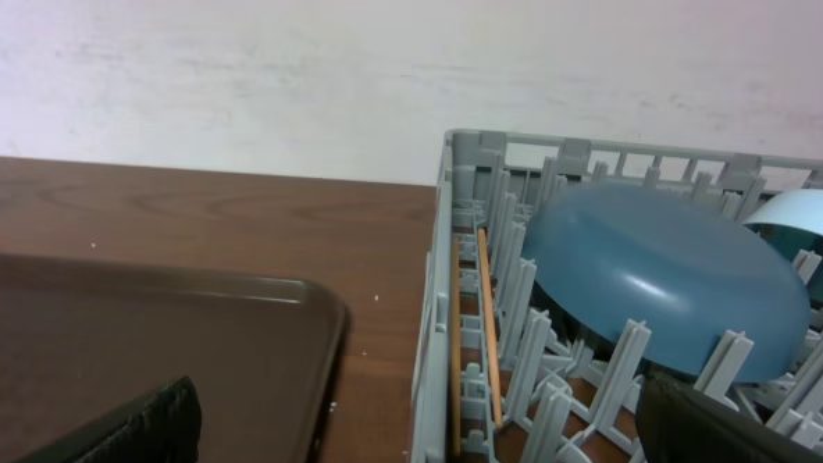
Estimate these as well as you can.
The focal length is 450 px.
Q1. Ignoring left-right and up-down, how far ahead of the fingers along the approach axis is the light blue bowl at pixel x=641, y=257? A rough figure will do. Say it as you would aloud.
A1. one hundred seventy-nine millimetres

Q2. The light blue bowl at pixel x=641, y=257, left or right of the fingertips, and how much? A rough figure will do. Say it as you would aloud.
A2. right by one hundred forty-three millimetres

